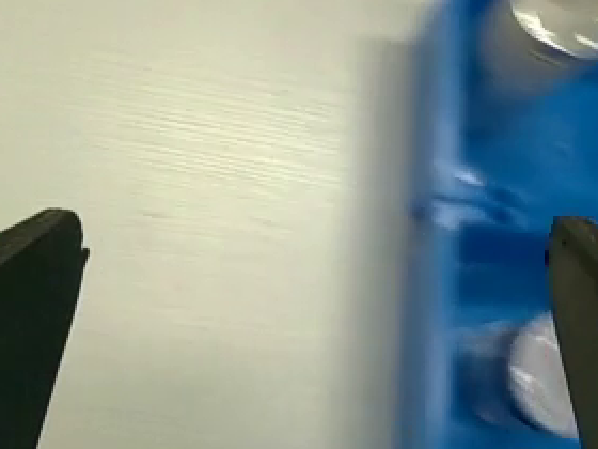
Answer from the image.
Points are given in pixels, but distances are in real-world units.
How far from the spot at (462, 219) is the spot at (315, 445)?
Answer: About 172 mm
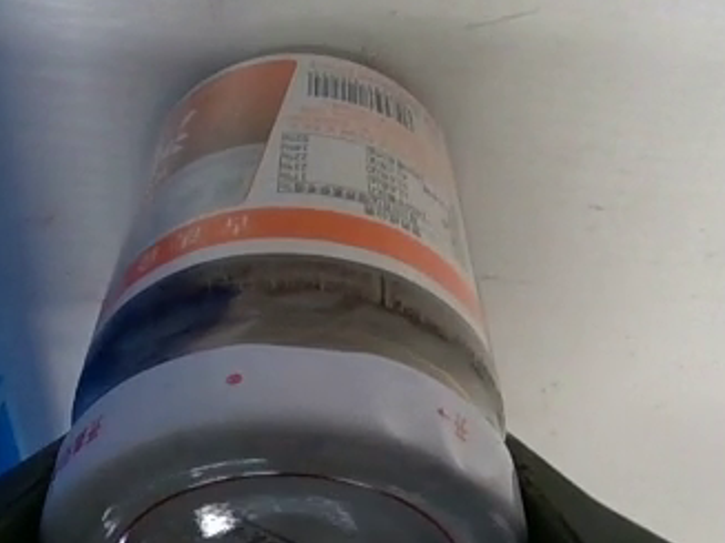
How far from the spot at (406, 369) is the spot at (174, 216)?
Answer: About 45 mm
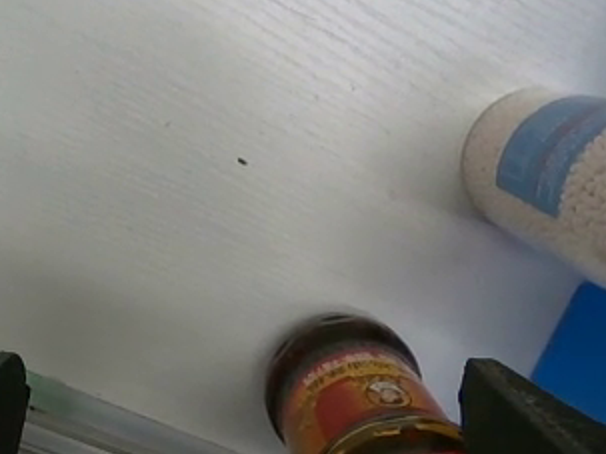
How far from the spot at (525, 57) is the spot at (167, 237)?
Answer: About 161 mm
